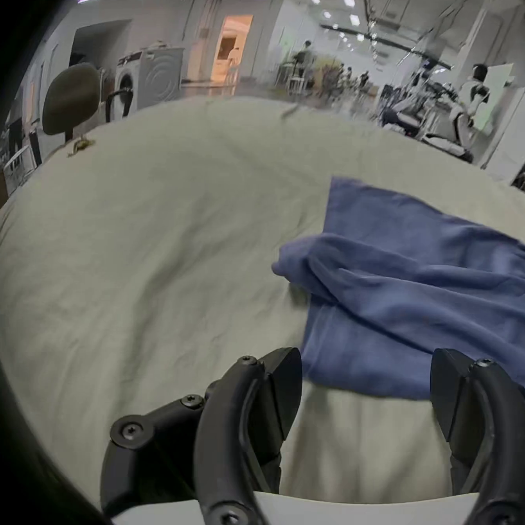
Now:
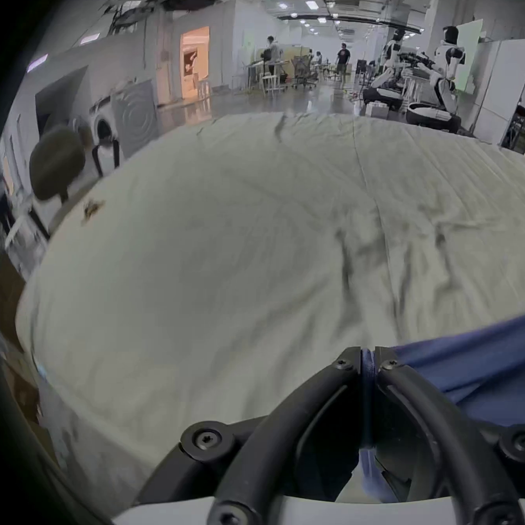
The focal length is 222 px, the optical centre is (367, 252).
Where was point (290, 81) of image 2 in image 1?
[315, 89]
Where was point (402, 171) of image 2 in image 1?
[407, 177]
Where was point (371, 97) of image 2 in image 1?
[389, 119]
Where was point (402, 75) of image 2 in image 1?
[425, 105]
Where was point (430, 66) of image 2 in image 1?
[454, 99]
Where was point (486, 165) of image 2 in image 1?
[495, 195]
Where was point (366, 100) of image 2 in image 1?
[384, 121]
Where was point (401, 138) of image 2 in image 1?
[410, 149]
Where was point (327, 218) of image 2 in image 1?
[306, 198]
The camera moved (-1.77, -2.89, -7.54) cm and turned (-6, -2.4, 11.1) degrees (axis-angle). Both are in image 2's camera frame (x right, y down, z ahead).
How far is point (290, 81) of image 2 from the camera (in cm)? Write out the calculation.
Same point in image 1: (315, 89)
Lens distortion: too large to triangulate
Depth by eye ≈ 446.0 cm
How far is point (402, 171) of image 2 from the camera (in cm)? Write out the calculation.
Same point in image 1: (407, 177)
Lens distortion: small
Corrected for the turn = (407, 177) rotated by (6, 2.4, -11.1) degrees = (400, 142)
Disparity in y = 142 - 171 = -29 px
Pixels from centre = 142 - 252 = -110 px
Depth = (focal length · move down - pixels from centre · move ahead) / disparity = (222 · (-2.89) - (-110) · (-7.54)) / (-29) = (-641.58 - 829.4) / (-29) = -1470.98 / (-29) = 50.7 cm
